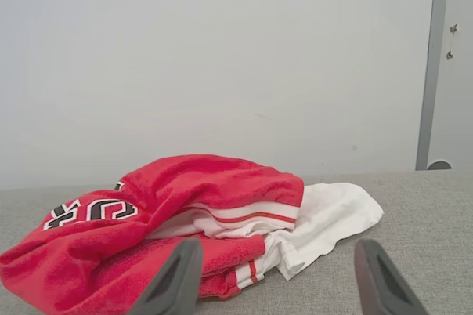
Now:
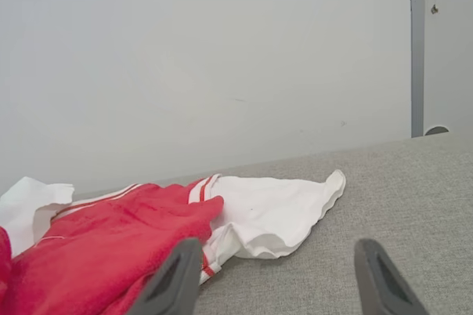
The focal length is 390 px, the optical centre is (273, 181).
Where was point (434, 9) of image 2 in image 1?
[449, 54]
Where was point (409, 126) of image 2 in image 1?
[415, 158]
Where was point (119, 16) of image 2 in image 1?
[164, 29]
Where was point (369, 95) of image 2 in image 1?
[380, 126]
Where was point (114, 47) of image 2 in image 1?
[156, 55]
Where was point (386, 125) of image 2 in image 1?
[393, 155]
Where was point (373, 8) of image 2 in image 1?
[394, 49]
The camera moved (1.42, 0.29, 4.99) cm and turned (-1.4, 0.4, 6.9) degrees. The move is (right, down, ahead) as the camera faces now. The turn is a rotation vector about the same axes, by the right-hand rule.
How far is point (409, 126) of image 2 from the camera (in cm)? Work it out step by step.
In image 1: (415, 158)
Lens distortion: small
Corrected for the turn = (415, 158) rotated by (1.4, -0.4, -6.9) degrees = (408, 132)
Disparity in y = 132 - 126 = 6 px, too small to triangulate
Depth by eye ≈ 58.0 cm
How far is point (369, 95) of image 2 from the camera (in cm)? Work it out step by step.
In image 1: (380, 126)
Lens distortion: small
Corrected for the turn = (380, 126) rotated by (1.4, -0.4, -6.9) degrees = (370, 104)
Disparity in y = 104 - 95 = 9 px, too small to triangulate
Depth by eye ≈ 55.9 cm
